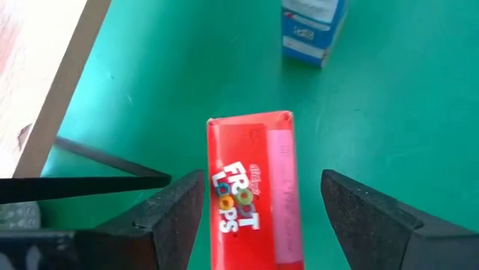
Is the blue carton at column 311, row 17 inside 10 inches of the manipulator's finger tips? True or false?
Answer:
True.
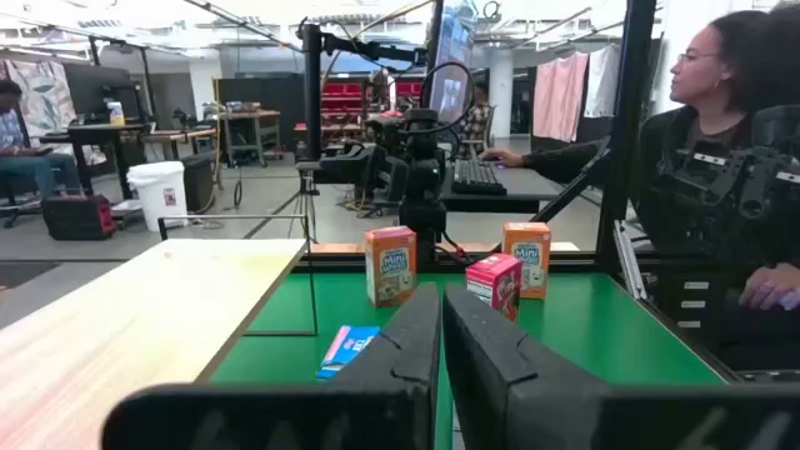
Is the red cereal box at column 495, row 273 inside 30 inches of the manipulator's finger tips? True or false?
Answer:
True.
